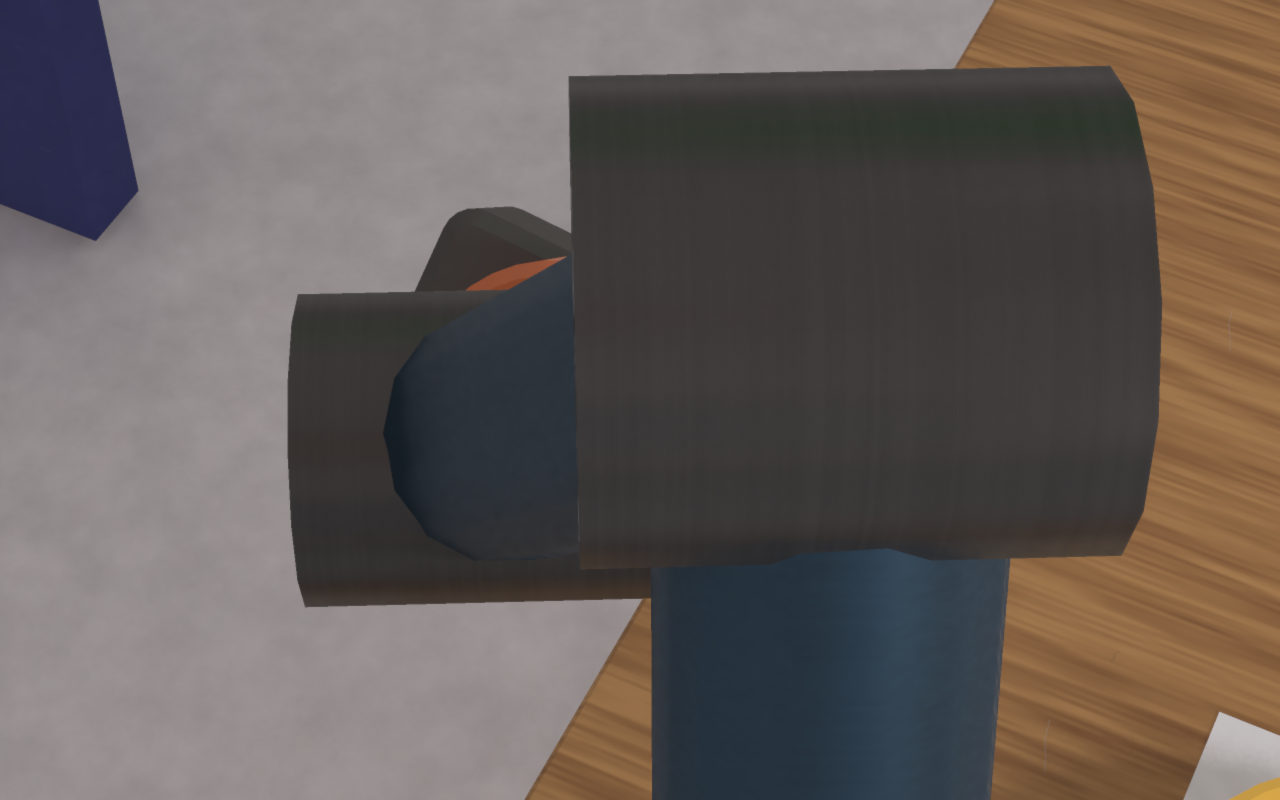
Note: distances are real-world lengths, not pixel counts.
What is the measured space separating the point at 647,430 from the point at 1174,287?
64.9 cm

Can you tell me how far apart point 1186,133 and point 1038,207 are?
0.691 metres

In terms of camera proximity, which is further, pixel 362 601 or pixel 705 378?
pixel 362 601

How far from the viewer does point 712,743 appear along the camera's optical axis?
0.303 metres

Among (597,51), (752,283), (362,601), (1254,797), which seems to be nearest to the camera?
(752,283)

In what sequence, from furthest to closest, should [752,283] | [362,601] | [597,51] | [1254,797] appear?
[597,51], [1254,797], [362,601], [752,283]

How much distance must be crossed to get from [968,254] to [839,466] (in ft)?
0.087

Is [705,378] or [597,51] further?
[597,51]

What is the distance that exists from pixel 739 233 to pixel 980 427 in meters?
0.033

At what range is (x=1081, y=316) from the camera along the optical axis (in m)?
0.264

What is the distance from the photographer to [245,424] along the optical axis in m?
2.038

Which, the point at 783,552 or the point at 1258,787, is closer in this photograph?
the point at 783,552

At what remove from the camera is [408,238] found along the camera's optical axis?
2169 mm

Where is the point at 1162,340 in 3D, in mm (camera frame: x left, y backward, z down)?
(-181, -869, -21)

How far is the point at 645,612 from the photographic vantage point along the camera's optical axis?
31.33 inches

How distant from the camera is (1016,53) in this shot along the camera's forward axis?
96.0 cm

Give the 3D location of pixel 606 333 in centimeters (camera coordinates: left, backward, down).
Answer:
(0.4, -26.3, -0.7)

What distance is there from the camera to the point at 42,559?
6.402 feet

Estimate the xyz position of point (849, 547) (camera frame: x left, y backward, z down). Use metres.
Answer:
(-0.024, -0.282, 0.017)

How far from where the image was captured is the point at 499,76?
2297 millimetres

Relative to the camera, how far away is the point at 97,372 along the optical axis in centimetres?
207.1

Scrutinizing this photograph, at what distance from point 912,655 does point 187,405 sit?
5.917 feet

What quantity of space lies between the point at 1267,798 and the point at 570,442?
0.440 meters
